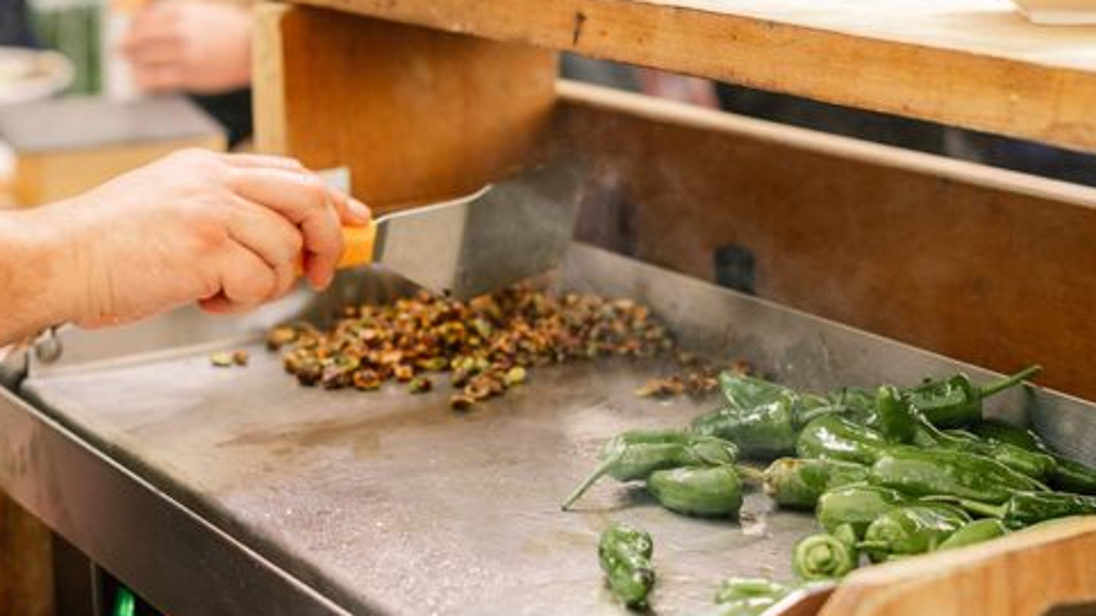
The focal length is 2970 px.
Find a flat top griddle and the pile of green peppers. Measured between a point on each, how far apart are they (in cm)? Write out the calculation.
Flat top griddle: pixel (439, 512), depth ≈ 175.1 cm
Pile of green peppers: pixel (844, 480), depth ≈ 170.0 cm
Difference in the image plane ≈ 23.4 cm
Depth difference = 175.1 - 170.0 = 5.1 cm
Distance = √(difference in the image plane² + depth difference²) = √(23.4² + 5.1²) = 23.9 cm
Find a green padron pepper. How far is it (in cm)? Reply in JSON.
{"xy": [653, 458], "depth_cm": 176.7}
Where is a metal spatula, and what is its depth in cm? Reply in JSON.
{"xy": [476, 235], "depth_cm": 206.5}
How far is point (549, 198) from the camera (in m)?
2.163
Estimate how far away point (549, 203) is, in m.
2.162
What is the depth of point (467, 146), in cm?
231.7
